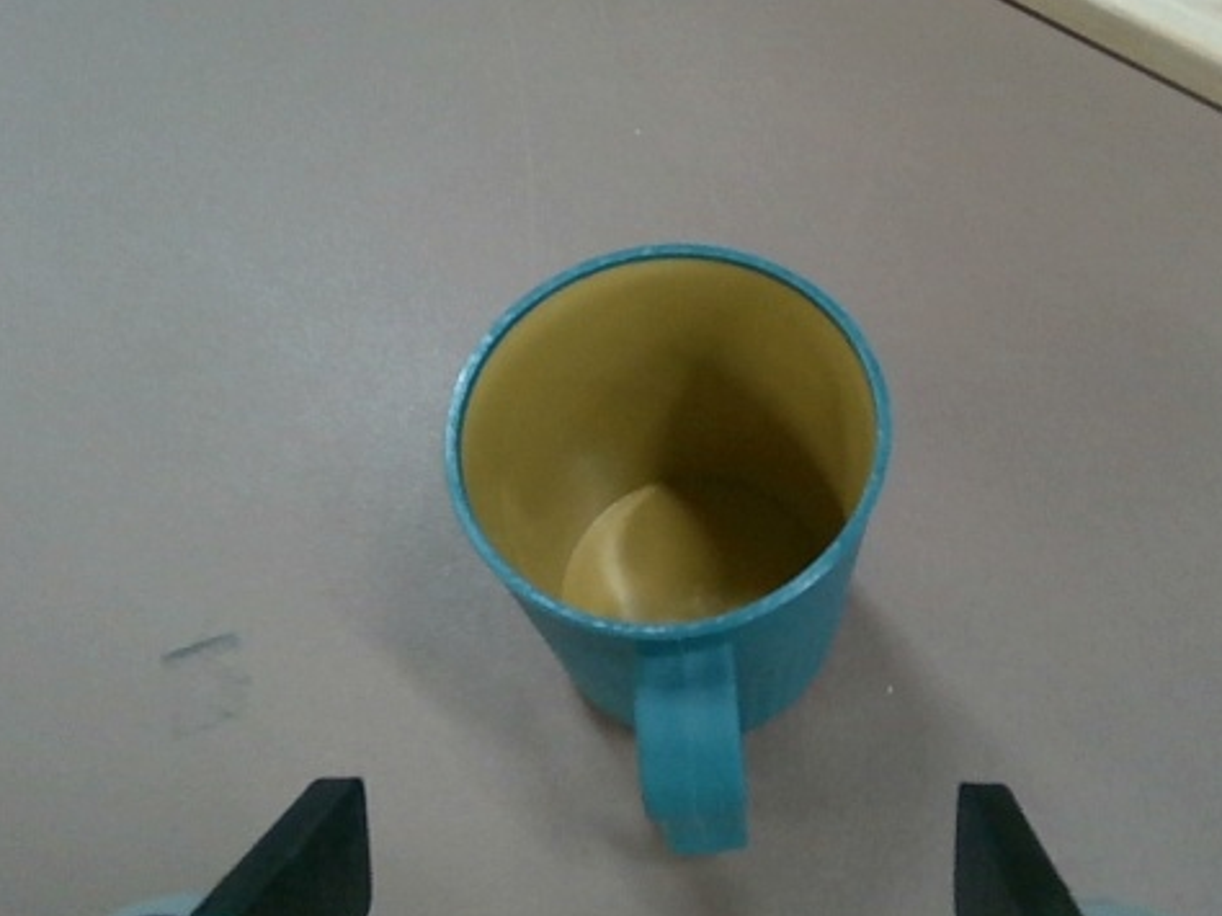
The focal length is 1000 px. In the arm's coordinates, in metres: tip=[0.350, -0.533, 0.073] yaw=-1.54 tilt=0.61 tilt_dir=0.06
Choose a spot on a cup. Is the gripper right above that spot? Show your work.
Cup: at (669, 424)
Going straight down, the gripper lands at: (675, 864)
Gap right in the picture ≈ -0.004 m
Gap up in the picture ≈ 0.106 m
Picture right, in the arm's axes = (cos(yaw), sin(yaw)) = (cos(-1.54), sin(-1.54)) = (0.031, -1.000)
Picture up, in the arm's axes = (-sin(yaw), cos(yaw)) = (1.000, 0.031)
Move = gap right * picture right + gap up * picture up = -0.004 * (0.031, -1.000) + 0.106 * (1.000, 0.031) = (0.106, 0.007) m
New position = tip + move = (0.350, -0.533) + (0.106, 0.007) = (0.456, -0.526) m
Distance to move = sqrt(0.106^2 + 0.007^2) = 0.106 m
Lined up (within 0.02 m)? 0.106 >= 0.02, so no
